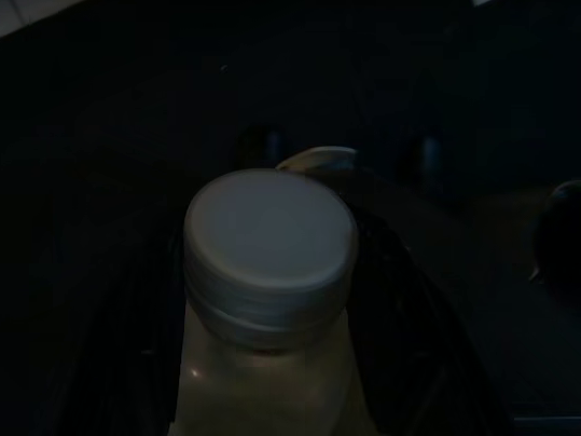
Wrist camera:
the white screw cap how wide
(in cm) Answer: ~3.1 centimetres
